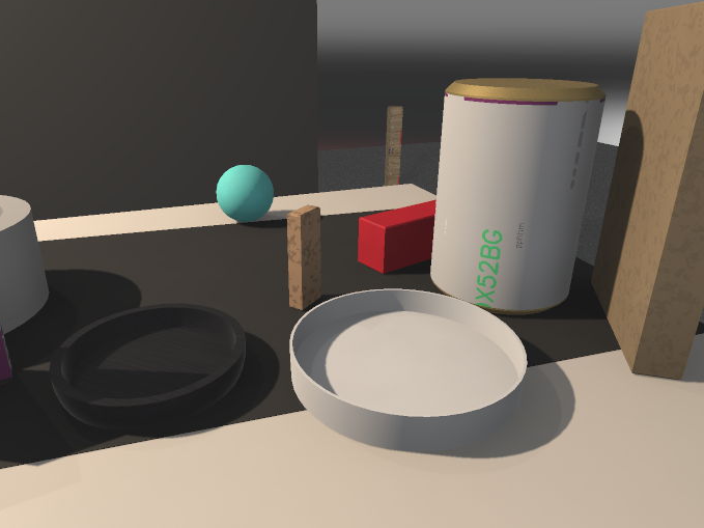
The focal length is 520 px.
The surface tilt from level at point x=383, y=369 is 0 deg.
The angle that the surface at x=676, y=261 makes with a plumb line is 0 deg.
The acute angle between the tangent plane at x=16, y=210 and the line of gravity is 90 deg.
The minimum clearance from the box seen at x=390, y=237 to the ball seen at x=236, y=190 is 93 mm.
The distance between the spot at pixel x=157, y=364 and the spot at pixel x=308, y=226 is 94 mm.
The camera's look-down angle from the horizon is 23 deg.
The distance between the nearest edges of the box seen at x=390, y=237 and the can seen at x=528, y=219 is 12 mm.
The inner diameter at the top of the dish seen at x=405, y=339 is 92 mm.
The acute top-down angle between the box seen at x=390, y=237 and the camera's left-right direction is 38 deg.
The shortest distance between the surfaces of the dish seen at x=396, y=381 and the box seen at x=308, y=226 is 21 mm.
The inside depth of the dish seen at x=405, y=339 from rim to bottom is 11 mm.
